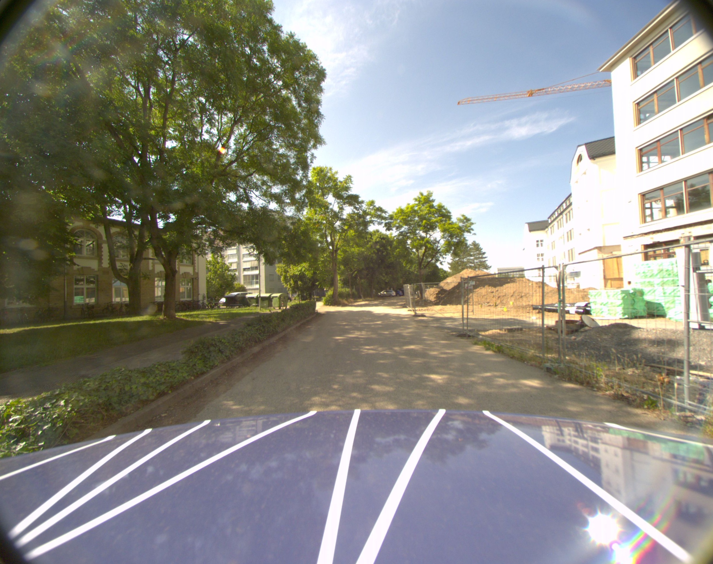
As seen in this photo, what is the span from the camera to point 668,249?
71.1ft

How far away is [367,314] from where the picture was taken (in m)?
17.6

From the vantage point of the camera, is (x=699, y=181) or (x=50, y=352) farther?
(x=699, y=181)

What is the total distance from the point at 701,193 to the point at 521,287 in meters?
16.6

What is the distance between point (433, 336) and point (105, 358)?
9.70m

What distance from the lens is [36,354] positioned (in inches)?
241

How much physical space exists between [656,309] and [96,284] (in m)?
34.9

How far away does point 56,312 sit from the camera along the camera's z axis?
52.8ft

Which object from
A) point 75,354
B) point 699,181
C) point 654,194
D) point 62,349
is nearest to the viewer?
point 75,354

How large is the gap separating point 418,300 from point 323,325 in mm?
15448

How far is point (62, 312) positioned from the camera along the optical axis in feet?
57.4

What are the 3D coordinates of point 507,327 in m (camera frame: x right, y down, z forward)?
(6.42, 1.84, 10.74)

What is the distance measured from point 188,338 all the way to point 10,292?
570 centimetres

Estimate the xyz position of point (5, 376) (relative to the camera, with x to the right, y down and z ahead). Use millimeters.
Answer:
(-7097, 1838, 5040)

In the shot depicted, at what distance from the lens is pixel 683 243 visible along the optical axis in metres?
17.8

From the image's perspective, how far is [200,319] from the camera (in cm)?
1444

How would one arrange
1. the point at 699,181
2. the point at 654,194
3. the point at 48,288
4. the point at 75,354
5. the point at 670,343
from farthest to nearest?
the point at 654,194
the point at 699,181
the point at 48,288
the point at 75,354
the point at 670,343

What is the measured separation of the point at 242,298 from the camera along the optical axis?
24179 millimetres

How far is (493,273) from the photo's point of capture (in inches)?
1533

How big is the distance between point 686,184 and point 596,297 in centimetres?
1590

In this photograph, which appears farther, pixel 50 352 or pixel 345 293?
pixel 345 293

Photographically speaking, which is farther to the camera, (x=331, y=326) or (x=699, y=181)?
(x=699, y=181)

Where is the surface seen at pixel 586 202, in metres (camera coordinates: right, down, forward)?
(30.59, -11.00, 33.43)
